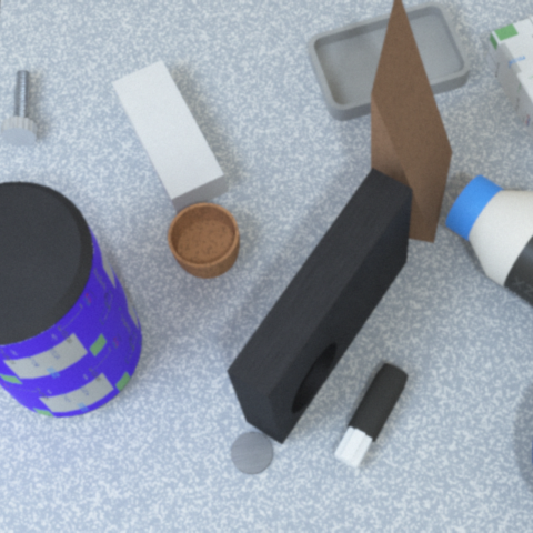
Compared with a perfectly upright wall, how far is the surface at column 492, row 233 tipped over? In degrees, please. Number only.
40
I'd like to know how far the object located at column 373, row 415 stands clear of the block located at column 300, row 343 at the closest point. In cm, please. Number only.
2
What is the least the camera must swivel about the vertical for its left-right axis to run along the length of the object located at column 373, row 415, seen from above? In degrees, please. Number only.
60
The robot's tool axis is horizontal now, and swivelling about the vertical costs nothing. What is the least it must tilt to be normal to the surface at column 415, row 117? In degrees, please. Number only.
15
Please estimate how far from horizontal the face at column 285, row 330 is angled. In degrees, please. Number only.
0
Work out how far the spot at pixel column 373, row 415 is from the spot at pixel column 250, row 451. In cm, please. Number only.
6
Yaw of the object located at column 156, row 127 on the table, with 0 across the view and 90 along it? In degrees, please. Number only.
64
